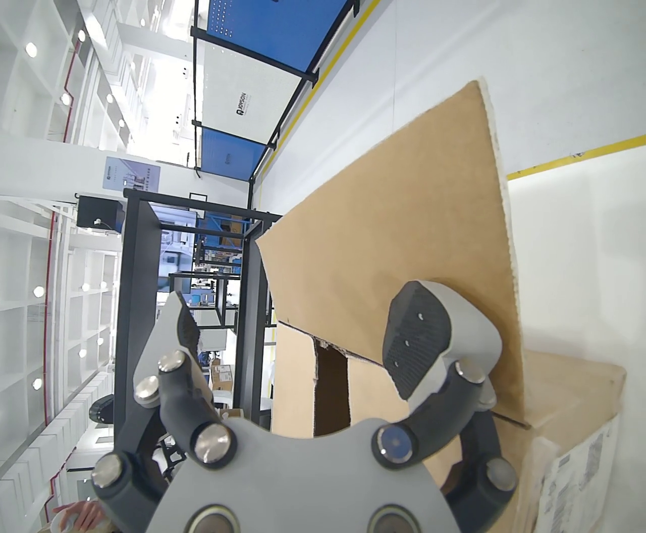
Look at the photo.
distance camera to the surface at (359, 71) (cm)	170.8
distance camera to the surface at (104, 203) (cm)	302.4
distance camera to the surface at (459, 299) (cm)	8.1
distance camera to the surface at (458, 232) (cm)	8.6
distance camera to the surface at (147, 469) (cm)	6.4
